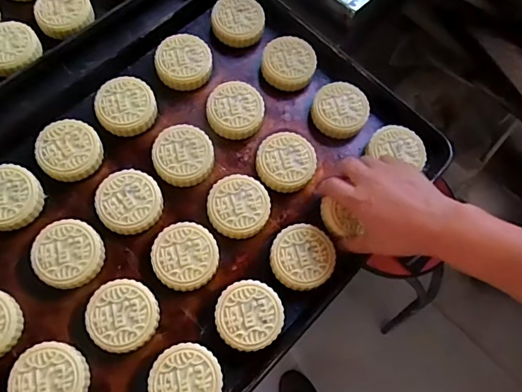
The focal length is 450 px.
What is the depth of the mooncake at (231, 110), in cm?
56.7
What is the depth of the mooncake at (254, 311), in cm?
47.9
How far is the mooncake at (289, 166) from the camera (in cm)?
54.7
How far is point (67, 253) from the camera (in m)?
0.475
